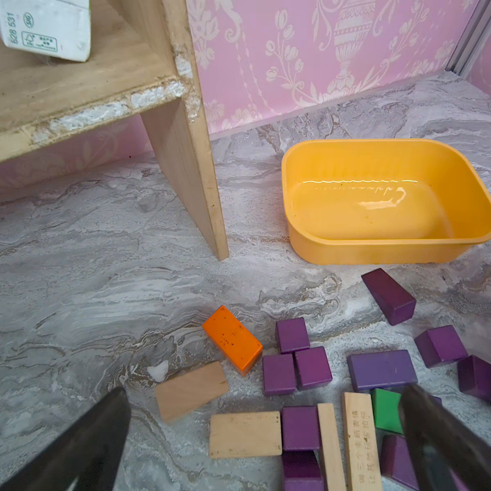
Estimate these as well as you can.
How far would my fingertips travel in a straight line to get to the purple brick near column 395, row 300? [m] 0.253 m
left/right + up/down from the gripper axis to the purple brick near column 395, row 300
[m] Right by 0.143 m; down by 0.104 m
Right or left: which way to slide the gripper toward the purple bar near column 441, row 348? Right
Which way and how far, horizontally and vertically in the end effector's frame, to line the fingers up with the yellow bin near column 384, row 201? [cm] Right by 17.5 cm; down by 4.6 cm
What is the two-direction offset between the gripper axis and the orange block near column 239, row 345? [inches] Left by 1.0 in; down by 4.6 in
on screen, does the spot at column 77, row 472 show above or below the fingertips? Below
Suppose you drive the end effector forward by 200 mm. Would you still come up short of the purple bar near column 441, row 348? No
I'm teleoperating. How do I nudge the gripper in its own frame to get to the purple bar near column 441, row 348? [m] Right by 0.172 m; down by 0.121 m; forward by 0.133 m
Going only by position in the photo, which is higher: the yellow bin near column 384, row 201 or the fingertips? The yellow bin near column 384, row 201
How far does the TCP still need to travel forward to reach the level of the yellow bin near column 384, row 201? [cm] 32.2 cm
